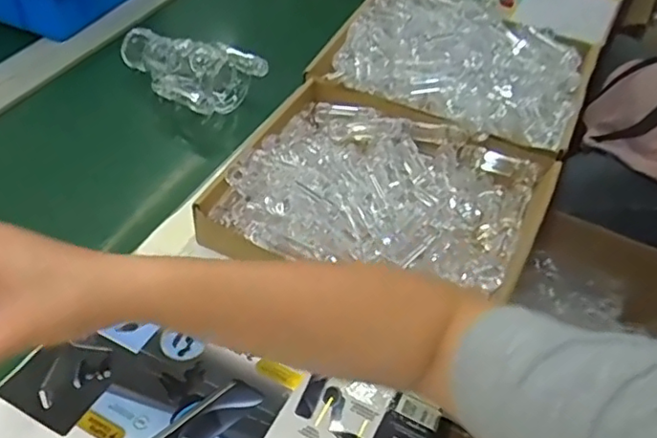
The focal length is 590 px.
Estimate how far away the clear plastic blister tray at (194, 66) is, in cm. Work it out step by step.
Opposite edges: (120, 47), (248, 90)
Real span ~ 18.2 cm
Span in pixels = sqrt((248 - 120)**2 + (90 - 47)**2) = 135 px
Depth = focal length * real span / span in pixels = 590 * 18.2 / 135 = 79.5 cm
